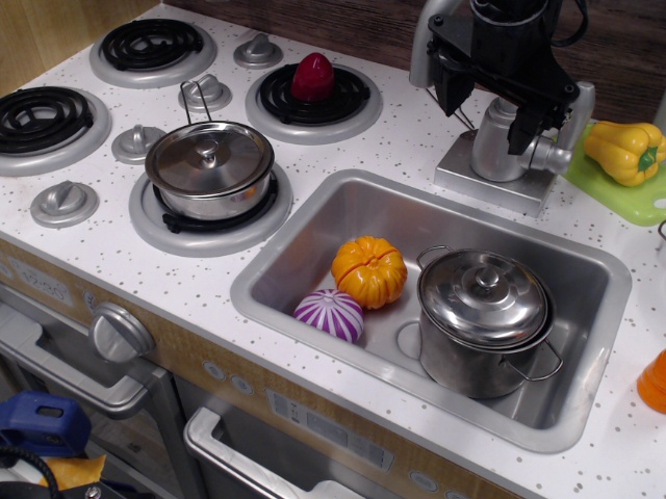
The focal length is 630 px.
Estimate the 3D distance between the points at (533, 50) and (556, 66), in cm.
1.6
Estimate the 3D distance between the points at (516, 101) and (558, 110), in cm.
2.8
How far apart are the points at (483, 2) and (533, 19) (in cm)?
2.8
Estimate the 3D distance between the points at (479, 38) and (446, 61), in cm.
3.7
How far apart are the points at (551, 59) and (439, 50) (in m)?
0.069
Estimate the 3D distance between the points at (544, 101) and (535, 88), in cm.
1.2
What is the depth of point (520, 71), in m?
0.367
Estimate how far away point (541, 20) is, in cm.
35.0
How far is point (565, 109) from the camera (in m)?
0.369
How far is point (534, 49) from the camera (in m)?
0.370
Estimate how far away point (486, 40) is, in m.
0.357
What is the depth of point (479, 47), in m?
0.366
